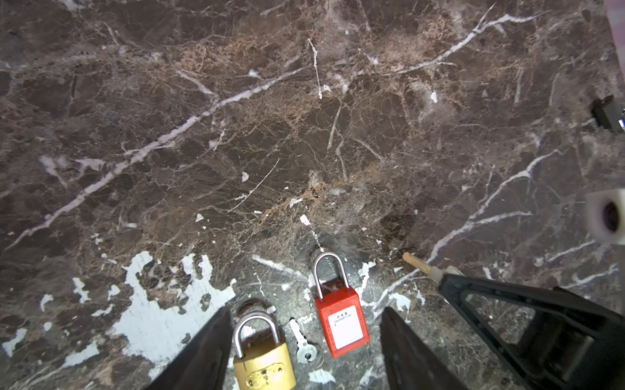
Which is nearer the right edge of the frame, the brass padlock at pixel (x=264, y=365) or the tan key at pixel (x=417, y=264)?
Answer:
the tan key
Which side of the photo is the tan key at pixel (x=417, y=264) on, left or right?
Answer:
right
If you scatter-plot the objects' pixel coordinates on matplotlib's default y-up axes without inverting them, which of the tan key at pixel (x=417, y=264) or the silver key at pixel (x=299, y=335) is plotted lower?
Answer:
the tan key
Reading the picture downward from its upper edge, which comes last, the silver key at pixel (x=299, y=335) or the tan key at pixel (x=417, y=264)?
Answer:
the silver key
